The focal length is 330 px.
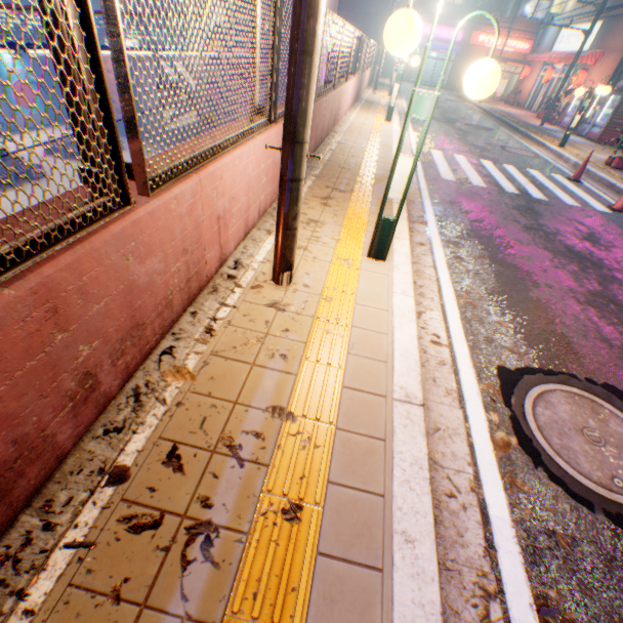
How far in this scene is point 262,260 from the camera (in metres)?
3.55

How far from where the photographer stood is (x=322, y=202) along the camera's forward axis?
16.8ft

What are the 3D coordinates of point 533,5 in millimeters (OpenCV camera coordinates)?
(22814, -31427, 33853)

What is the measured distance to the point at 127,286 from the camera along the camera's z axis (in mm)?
1889

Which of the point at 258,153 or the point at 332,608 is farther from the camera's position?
the point at 258,153

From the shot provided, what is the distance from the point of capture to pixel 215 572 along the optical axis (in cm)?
146

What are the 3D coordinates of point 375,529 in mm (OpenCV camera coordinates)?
(333, 1129, 1683)

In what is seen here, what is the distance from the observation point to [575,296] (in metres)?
4.34

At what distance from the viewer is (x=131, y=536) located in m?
1.53

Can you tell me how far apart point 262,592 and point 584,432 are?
2.70 metres

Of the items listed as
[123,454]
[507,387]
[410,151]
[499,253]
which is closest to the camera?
[123,454]

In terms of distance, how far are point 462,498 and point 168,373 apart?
2.09 metres

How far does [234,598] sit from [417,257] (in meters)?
4.13

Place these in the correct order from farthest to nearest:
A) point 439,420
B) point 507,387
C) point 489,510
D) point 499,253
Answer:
1. point 499,253
2. point 507,387
3. point 439,420
4. point 489,510

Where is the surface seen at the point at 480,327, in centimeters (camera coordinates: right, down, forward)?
(182, 17, 352)

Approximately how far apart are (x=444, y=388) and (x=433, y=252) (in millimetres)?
2614

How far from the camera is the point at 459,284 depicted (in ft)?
13.7

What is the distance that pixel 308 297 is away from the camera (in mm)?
3155

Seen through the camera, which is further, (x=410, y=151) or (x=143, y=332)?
(x=410, y=151)

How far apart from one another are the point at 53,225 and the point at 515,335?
393cm

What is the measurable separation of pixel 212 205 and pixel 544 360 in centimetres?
347

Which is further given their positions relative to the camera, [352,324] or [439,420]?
[352,324]

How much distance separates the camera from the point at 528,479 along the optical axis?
2.24 m
